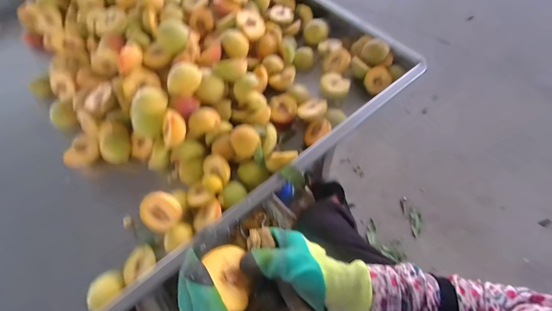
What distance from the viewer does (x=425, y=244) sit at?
820 millimetres

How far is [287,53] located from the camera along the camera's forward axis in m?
0.617

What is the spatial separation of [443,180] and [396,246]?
2.182ft

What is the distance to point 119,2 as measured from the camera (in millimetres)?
715

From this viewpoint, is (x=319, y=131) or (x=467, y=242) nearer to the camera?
(x=319, y=131)

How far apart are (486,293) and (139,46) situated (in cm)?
72.6

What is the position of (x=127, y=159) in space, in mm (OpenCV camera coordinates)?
(-315, 8, 556)

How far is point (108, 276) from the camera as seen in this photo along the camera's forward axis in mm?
437

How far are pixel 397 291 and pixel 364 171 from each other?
2.339 ft

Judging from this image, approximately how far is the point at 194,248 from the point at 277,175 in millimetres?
195

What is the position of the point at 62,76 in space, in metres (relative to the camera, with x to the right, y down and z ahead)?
(-0.502, -0.187, 0.621)

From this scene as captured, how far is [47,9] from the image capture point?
2.333 feet

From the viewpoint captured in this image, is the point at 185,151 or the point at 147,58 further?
the point at 147,58

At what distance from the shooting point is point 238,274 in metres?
0.305

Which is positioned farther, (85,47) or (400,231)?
(400,231)

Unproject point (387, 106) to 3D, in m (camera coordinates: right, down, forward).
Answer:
(0.524, -0.227, 1.206)

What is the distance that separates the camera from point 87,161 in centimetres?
54.1

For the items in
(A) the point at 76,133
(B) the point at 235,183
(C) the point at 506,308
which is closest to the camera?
(C) the point at 506,308

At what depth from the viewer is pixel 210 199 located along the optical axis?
462 mm

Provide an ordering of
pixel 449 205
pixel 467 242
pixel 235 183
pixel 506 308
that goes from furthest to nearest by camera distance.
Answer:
pixel 449 205 > pixel 467 242 > pixel 235 183 > pixel 506 308

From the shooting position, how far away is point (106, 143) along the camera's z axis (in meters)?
0.535

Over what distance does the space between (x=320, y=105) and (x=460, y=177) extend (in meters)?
1.068

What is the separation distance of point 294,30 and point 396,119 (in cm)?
78.3
